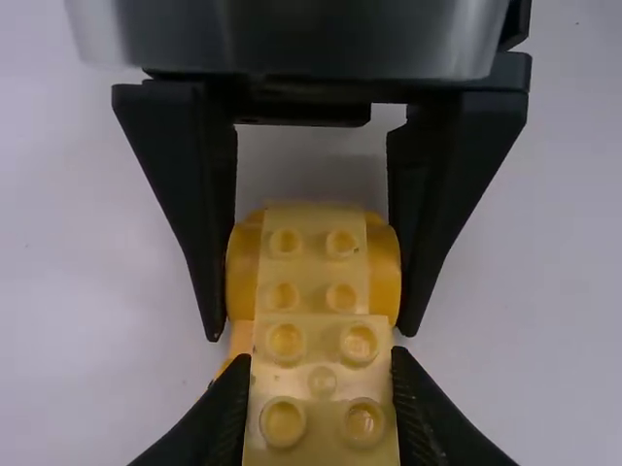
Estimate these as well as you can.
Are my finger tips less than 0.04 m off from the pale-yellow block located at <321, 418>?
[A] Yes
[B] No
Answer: [A] Yes
